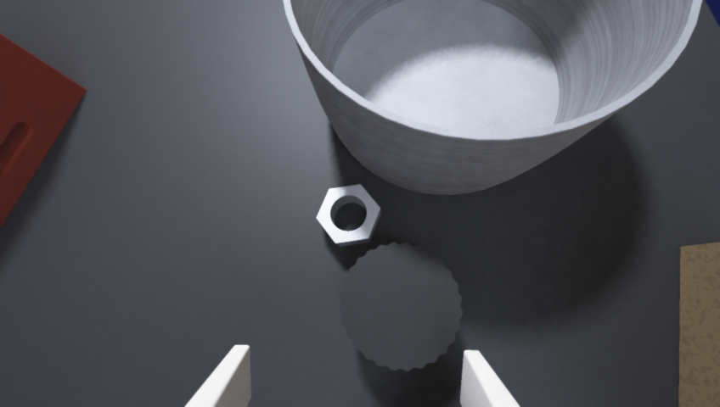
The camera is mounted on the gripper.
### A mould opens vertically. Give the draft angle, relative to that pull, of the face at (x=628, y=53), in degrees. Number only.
1

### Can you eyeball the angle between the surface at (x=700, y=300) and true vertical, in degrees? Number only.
0

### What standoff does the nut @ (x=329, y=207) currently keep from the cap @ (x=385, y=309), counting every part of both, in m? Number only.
0.006

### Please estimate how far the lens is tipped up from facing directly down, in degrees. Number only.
15

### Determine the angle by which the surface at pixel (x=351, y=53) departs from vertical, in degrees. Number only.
90

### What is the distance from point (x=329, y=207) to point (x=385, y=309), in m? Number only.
0.052

